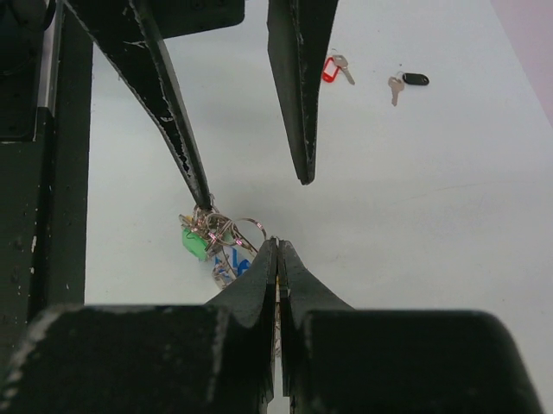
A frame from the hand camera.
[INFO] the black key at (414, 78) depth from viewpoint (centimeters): 51.8
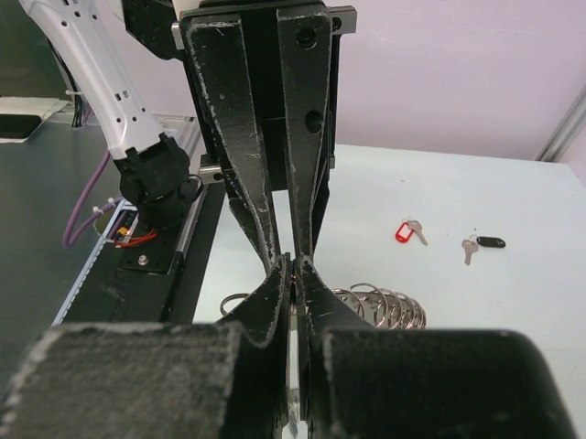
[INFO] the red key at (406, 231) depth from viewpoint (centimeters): 59.4
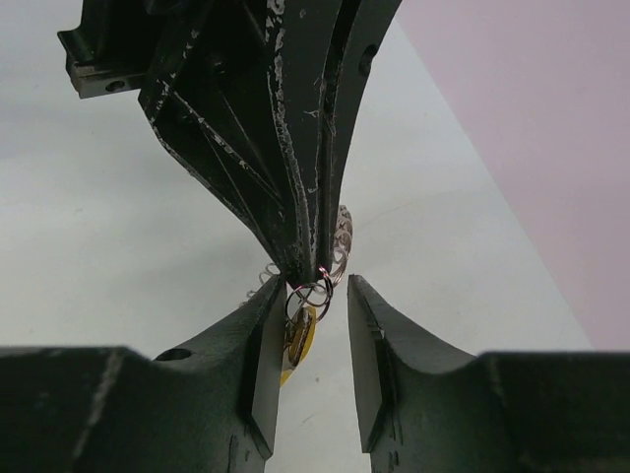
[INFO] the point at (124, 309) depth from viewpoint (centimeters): 31.9
